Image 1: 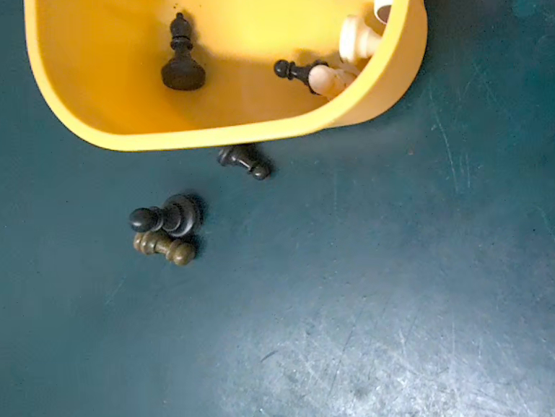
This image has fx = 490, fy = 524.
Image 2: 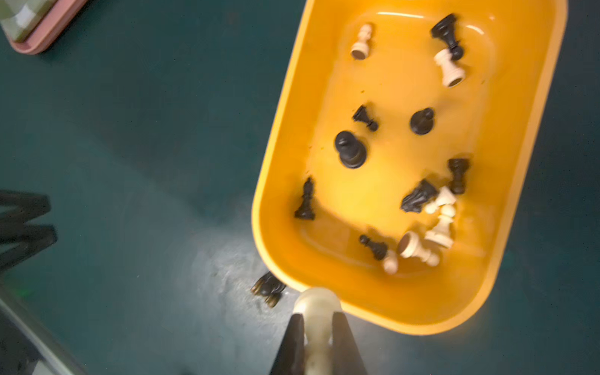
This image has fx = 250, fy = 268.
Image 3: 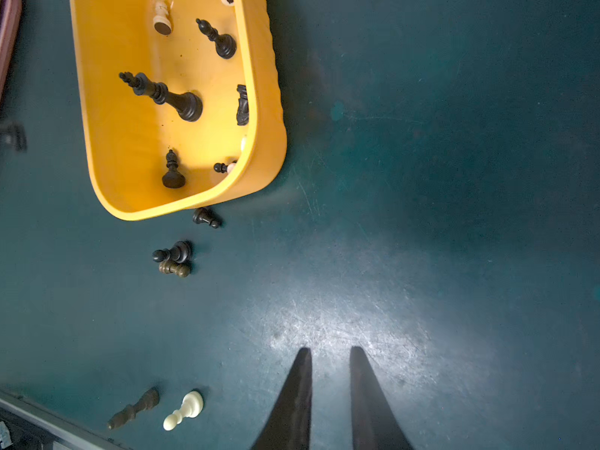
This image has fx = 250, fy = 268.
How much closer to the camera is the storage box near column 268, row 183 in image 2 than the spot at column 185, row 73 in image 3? 7.6 cm
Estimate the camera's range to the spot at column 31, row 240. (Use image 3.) 39.5 cm
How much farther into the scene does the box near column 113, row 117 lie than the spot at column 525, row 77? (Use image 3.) 8.7 cm
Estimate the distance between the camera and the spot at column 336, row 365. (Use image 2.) 7.1 cm
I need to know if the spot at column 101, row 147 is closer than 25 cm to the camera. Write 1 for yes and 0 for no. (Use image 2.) 0
